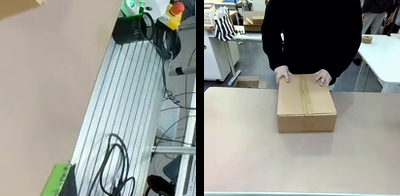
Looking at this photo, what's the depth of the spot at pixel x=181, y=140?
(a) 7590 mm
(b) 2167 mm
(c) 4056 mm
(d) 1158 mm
(d) 1158 mm
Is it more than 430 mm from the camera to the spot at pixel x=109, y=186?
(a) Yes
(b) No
(a) Yes
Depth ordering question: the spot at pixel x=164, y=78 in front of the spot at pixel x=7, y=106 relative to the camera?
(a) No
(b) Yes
(a) No
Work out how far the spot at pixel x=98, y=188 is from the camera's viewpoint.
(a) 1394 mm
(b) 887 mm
(b) 887 mm
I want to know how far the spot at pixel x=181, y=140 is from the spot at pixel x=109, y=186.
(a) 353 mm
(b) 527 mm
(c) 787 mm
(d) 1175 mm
(a) 353 mm
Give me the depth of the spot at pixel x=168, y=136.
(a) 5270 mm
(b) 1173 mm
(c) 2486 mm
(b) 1173 mm
